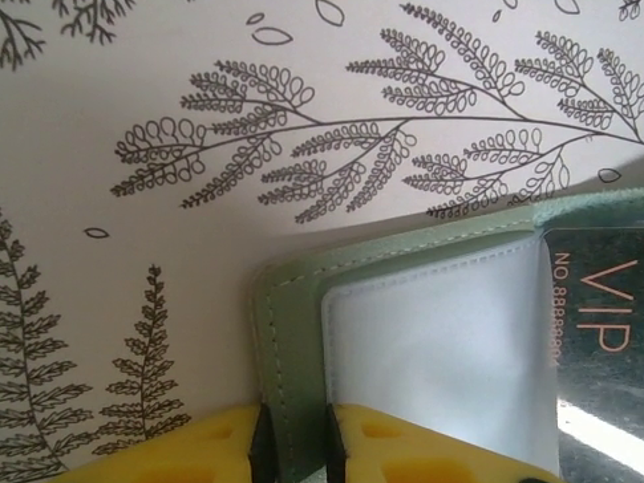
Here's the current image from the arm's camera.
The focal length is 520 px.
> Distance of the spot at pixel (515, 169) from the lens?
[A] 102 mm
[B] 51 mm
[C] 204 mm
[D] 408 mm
[A]
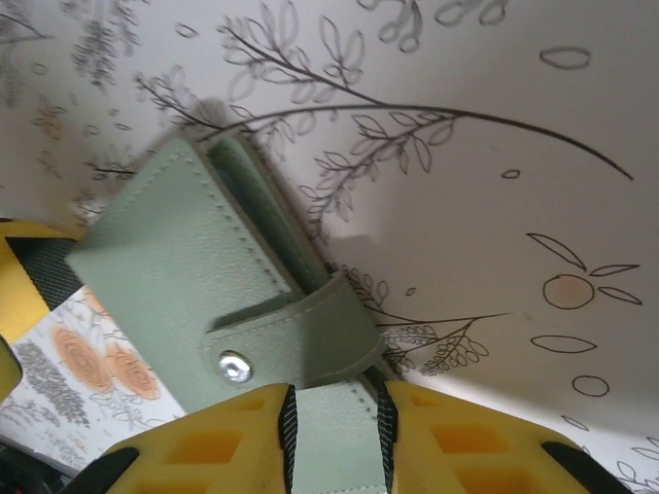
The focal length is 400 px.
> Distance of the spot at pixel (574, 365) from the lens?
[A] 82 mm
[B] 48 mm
[A]
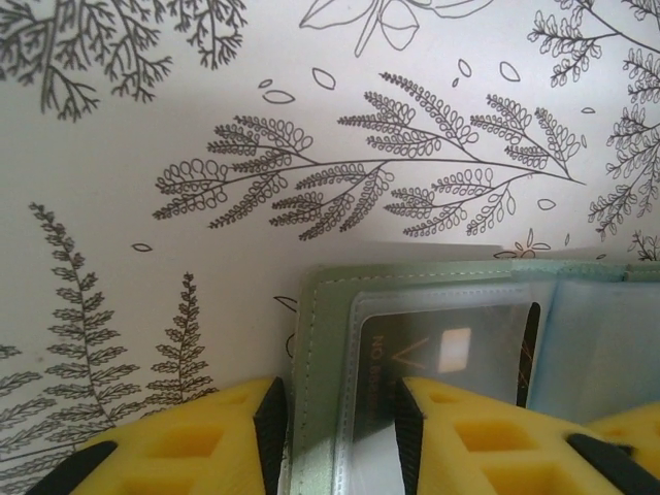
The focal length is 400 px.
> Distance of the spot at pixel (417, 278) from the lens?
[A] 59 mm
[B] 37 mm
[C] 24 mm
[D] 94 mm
[D]
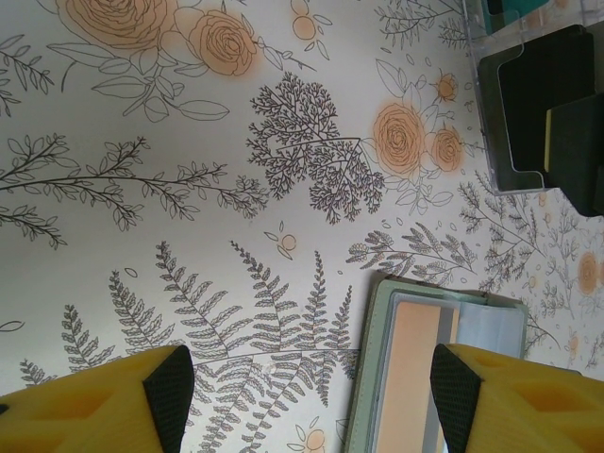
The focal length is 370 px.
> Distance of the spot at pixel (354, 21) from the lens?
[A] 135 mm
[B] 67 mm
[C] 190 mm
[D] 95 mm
[C]
